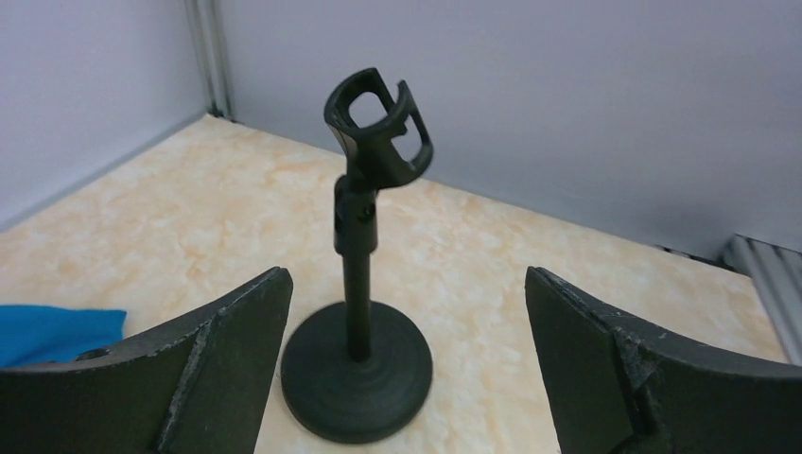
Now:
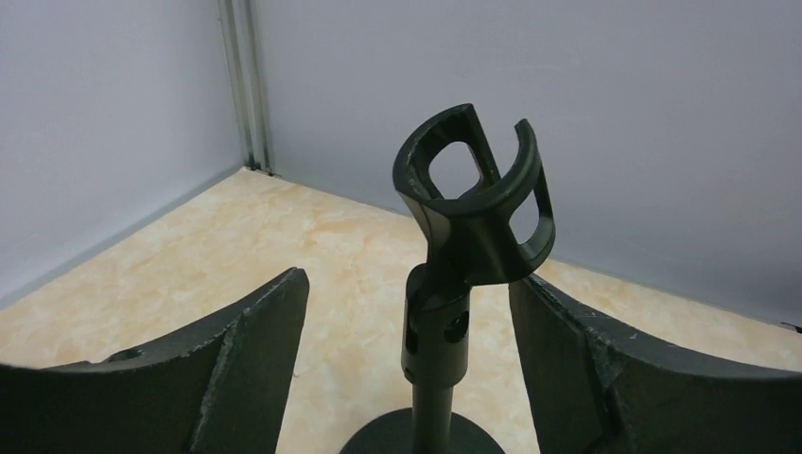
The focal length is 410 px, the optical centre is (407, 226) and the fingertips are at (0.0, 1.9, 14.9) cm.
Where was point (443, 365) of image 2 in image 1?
[359, 239]
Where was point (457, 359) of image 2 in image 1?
[368, 235]
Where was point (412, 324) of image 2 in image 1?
[338, 213]
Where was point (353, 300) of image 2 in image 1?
[307, 226]
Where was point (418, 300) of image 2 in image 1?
[341, 195]
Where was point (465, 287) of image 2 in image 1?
[372, 187]
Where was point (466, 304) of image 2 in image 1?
[371, 198]
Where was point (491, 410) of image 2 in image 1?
[414, 303]
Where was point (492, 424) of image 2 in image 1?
[413, 312]
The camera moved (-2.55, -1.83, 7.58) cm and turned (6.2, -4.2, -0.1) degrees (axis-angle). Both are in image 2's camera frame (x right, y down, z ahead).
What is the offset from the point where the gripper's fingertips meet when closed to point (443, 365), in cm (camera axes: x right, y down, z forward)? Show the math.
Same point in image 1: (359, 239)
Lens distortion: small
Without the rotation = (359, 239) rotated by (-6.2, 4.2, 0.1) degrees = (389, 283)
Disparity in y = 283 - 365 = -82 px
Pixels from centre = 283 - 226 = 57 px
Depth = (focal length * move down - pixels from centre * move ahead) / disparity = (410 * (-1.83) - 57 * 7.58) / (-82) = (-750.3 - 432.06) / (-82) = -1182.36 / (-82) = 14.4 cm
Right of the camera = (x - centre x) * depth / focal length = (443 - 407) * 14.4 / 410 = 1.3 cm
Down from the camera = (y - centre y) * depth / focal length = (365 - 226) * 14.4 / 410 = 4.9 cm
Offset = (right, down, depth) - fingertips = (1.3, 4.9, 14.4) - (0.0, 1.9, 14.9) = (1.3, 3.0, -0.5) cm
Between the fingers? maybe
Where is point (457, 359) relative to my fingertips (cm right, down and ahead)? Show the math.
Same point in image 1: (368, 235)
Lens distortion: small
Without the rotation = (368, 235) rotated by (-6.2, 4.2, 0.1) degrees = (398, 280)
Disparity in y = 280 - 359 = -79 px
Pixels from centre = 280 - 226 = 54 px
Depth = (focal length * move down - pixels from centre * move ahead) / disparity = (410 * (-1.83) - 54 * 7.58) / (-79) = (-750.3 - 409.32) / (-79) = -1159.62 / (-79) = 14.7 cm
Right of the camera = (x - centre x) * depth / focal length = (457 - 407) * 14.7 / 410 = 1.8 cm
Down from the camera = (y - centre y) * depth / focal length = (359 - 226) * 14.7 / 410 = 4.8 cm
Offset = (right, down, depth) - fingertips = (1.8, 4.8, 14.7) - (0.0, 1.9, 14.9) = (1.8, 2.9, -0.2) cm
Between the fingers? maybe
